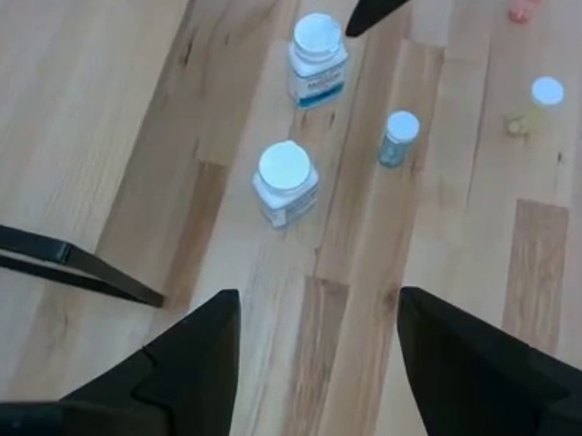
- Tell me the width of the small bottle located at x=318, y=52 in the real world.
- 50 mm.
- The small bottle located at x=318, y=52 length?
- 85 mm.
